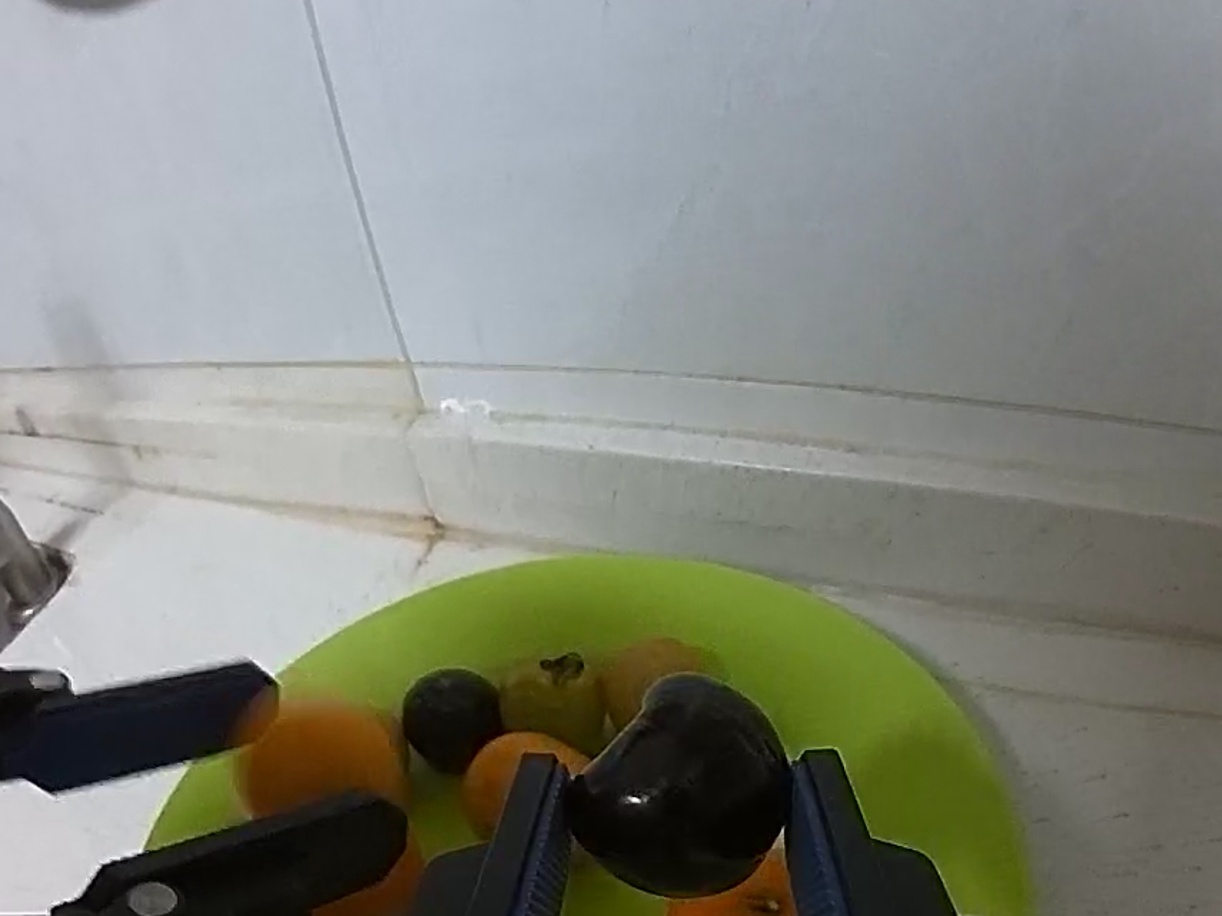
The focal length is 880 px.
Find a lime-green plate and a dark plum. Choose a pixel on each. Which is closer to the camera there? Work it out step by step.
Lime-green plate: pixel (966, 845), depth ~ 17.4 cm
Dark plum: pixel (683, 805), depth ~ 10.9 cm
Compare the depths: 10.9 < 17.4
Answer: dark plum
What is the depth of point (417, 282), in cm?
26.7
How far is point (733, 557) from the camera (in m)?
0.274
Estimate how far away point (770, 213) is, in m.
0.214
